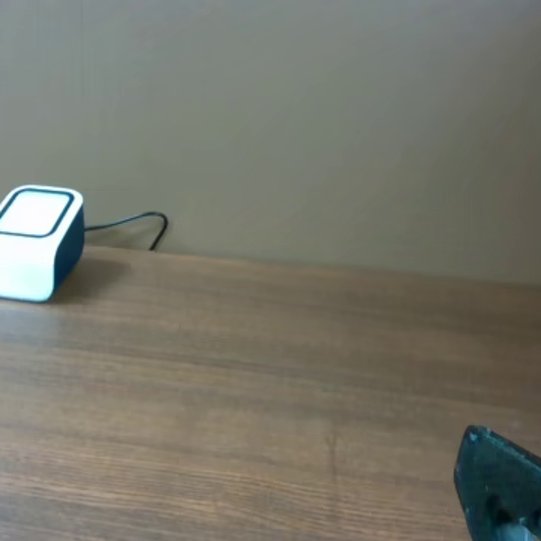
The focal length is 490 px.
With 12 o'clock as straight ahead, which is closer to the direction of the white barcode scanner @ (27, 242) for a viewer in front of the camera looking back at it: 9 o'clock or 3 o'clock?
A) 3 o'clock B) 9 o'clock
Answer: A)
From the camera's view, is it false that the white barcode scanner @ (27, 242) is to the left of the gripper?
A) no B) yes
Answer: A)
